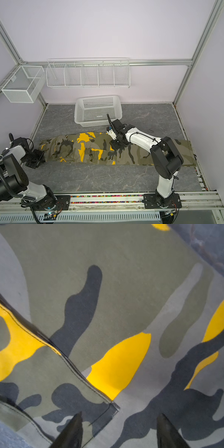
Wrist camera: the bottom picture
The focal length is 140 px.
Query: My hand camera: how far up or down to the trousers near [112, 313] from my aim?
Result: Up 0.053 m
Query: teleop check: sideways distance from claw to the trousers near [112, 313]?
Result: Left 0.004 m
Query: How much farther forward along the gripper's axis is the trousers near [112, 313] than the fingertips?
Result: 0.063 m
